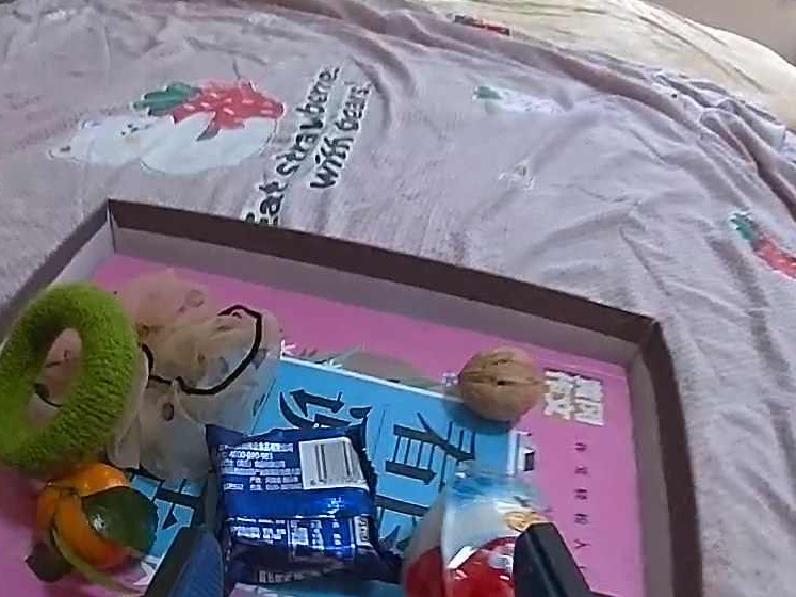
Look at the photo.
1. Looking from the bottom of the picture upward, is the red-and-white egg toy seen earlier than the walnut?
yes
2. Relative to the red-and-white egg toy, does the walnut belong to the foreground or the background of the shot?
the background
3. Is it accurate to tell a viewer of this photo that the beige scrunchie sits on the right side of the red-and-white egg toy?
no
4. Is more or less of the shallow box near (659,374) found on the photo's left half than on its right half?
less
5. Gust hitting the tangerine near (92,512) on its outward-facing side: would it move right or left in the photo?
right
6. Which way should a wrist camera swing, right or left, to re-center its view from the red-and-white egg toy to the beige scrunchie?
left
